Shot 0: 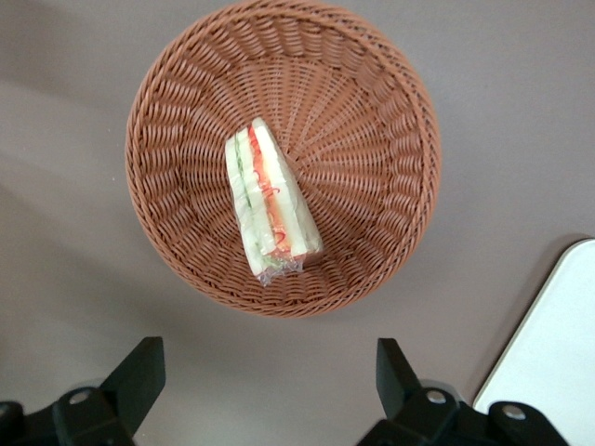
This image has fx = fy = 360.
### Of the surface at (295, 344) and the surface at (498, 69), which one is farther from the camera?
The surface at (295, 344)

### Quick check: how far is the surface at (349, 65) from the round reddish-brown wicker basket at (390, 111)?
About 5.6 centimetres

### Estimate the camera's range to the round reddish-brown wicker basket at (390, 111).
About 33.4 centimetres

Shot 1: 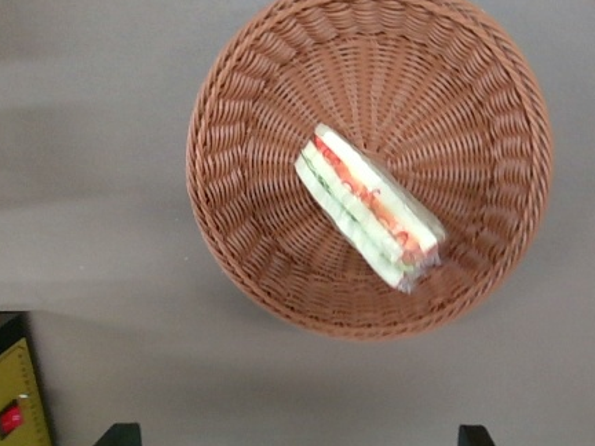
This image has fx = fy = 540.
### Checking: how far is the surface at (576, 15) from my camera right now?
About 43.2 centimetres

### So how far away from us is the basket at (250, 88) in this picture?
About 45.1 centimetres

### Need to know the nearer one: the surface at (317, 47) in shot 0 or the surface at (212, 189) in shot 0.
The surface at (317, 47) in shot 0

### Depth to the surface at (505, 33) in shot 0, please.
About 33.7 centimetres

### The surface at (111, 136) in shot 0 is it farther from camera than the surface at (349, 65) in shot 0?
Yes

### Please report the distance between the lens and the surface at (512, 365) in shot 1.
About 51.5 centimetres

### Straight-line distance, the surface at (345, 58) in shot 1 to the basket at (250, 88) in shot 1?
About 8.2 centimetres

